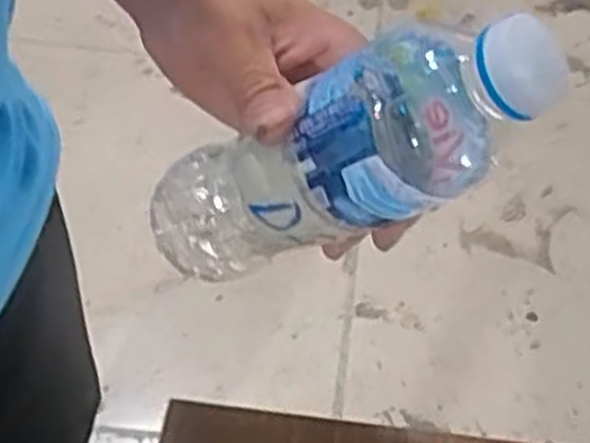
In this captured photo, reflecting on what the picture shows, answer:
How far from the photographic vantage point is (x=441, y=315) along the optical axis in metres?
1.495

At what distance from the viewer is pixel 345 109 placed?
294 millimetres

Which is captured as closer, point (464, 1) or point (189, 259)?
point (189, 259)

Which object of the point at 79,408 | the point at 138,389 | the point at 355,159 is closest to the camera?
the point at 355,159

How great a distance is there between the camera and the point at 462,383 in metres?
1.423

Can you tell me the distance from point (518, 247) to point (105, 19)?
102.8 centimetres

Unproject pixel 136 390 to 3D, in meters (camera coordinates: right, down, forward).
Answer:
(-0.249, 0.265, 1.431)

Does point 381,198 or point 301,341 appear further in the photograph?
point 301,341

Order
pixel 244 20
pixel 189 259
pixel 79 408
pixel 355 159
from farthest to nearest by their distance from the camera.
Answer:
1. pixel 79 408
2. pixel 189 259
3. pixel 244 20
4. pixel 355 159

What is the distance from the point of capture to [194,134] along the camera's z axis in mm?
1784

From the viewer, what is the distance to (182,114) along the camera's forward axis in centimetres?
179.8

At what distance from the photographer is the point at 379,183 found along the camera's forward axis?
29.3 cm

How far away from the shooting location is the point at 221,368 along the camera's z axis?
4.834 feet

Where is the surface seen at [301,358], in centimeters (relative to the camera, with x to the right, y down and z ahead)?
(1.3, 22.5, 147.5)

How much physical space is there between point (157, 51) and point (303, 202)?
0.123 meters

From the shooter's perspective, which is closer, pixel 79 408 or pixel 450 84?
pixel 450 84

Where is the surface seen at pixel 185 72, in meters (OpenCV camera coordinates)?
(-0.048, -0.066, 0.384)

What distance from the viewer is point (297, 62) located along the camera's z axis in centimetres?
35.6

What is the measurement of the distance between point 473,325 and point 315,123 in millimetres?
1235

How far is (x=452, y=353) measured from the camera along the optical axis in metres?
1.454

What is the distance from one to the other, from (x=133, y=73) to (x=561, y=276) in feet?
3.176

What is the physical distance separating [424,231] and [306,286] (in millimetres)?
239

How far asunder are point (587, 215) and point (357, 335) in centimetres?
50.4
